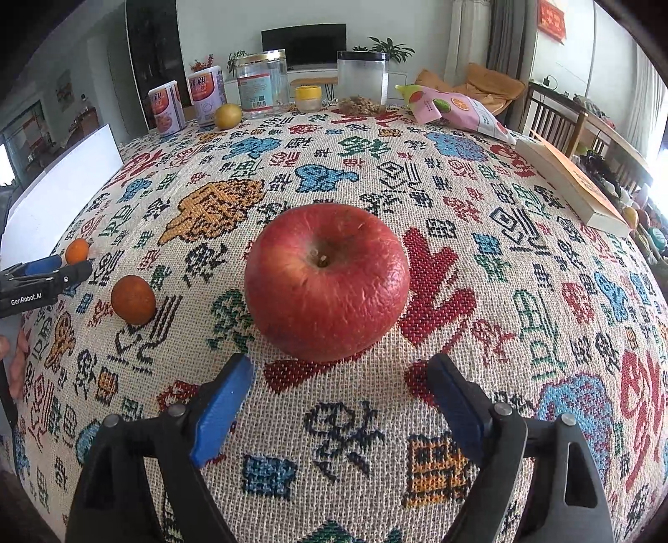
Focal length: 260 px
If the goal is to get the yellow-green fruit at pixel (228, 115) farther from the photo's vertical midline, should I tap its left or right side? Right.
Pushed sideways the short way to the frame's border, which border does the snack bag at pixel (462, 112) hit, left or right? Right.
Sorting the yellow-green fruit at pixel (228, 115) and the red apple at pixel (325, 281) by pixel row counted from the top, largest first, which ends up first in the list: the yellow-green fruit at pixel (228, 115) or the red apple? The red apple.
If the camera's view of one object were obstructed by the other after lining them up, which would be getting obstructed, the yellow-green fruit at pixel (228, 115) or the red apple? The yellow-green fruit.
